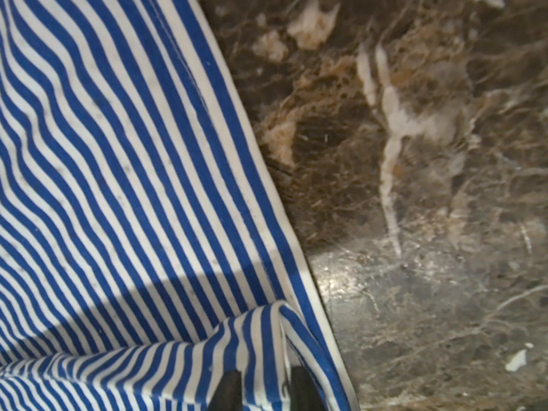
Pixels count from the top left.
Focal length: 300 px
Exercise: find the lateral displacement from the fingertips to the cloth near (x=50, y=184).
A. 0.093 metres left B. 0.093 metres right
A.

